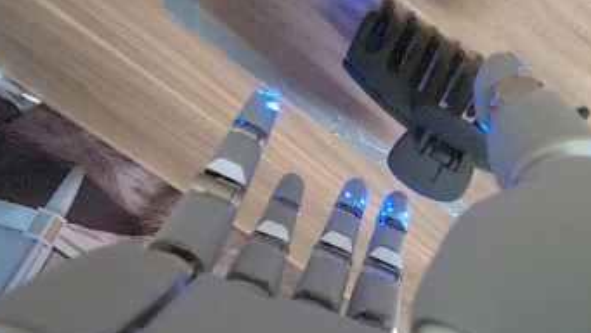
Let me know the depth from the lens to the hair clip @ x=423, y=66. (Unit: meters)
0.167 m
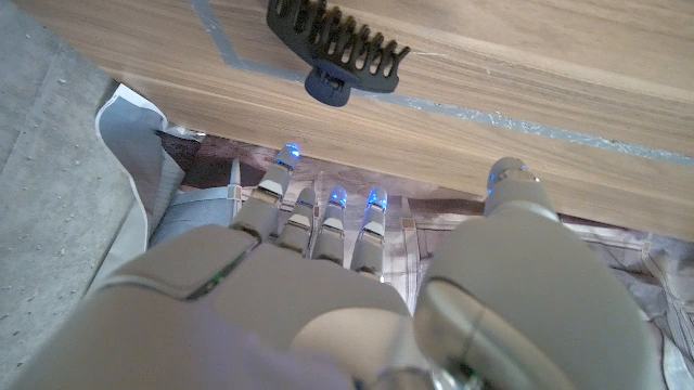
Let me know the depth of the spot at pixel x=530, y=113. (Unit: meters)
0.248 m
